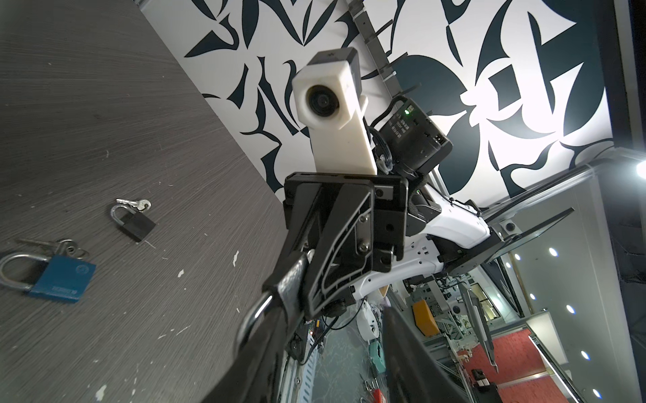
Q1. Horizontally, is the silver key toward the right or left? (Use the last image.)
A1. left

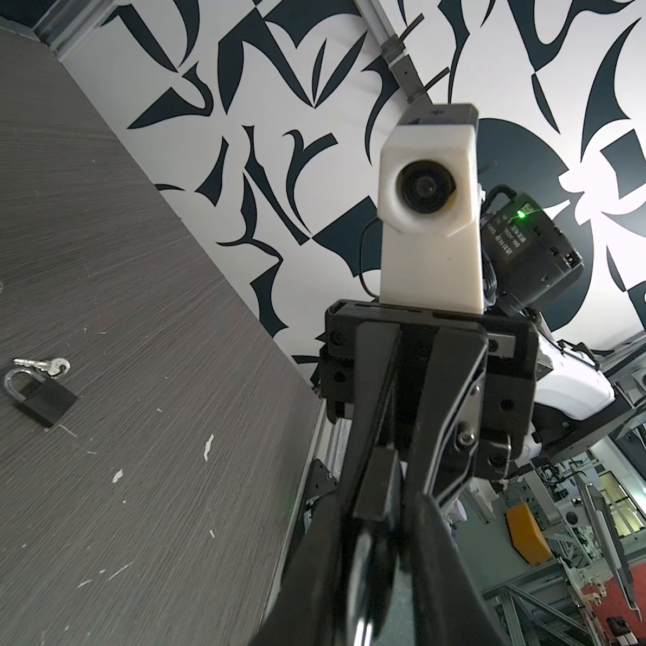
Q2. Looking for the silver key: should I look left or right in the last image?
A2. left

